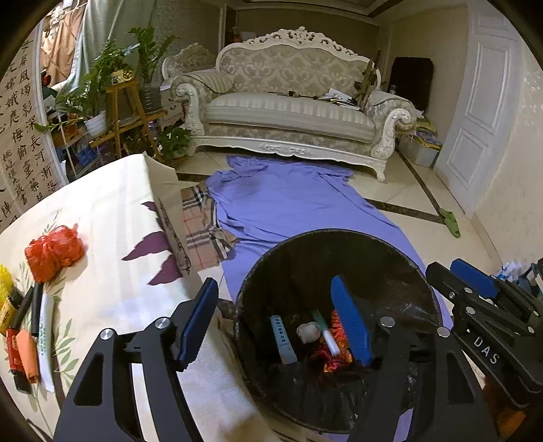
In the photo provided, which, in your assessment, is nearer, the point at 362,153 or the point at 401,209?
the point at 401,209

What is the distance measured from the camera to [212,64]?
9.052 ft

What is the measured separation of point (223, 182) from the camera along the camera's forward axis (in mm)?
1316

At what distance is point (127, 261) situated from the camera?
15.4cm

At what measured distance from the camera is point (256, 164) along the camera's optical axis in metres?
1.48

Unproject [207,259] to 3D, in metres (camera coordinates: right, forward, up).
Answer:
(-0.299, 0.896, -0.139)

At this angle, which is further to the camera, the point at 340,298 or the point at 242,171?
the point at 242,171

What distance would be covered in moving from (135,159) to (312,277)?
0.36m

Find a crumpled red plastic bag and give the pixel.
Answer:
(54, 252)

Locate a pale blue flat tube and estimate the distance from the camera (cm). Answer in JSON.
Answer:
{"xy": [283, 340], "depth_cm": 28.6}

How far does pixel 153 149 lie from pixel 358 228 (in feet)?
4.66

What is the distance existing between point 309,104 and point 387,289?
1370mm

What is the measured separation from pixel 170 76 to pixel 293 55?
180.3 cm

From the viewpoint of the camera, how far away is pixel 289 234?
1.03m

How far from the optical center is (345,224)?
1.11m

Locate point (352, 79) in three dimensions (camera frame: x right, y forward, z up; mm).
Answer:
(731, 1483, 1395)

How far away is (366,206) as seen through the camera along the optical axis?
4.090 ft

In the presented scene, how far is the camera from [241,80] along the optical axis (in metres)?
1.62

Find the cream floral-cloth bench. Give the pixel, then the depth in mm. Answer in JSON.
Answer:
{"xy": [112, 221], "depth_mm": 187}

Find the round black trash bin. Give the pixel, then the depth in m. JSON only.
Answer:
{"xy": [417, 274], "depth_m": 0.247}

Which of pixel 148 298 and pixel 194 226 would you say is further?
pixel 194 226
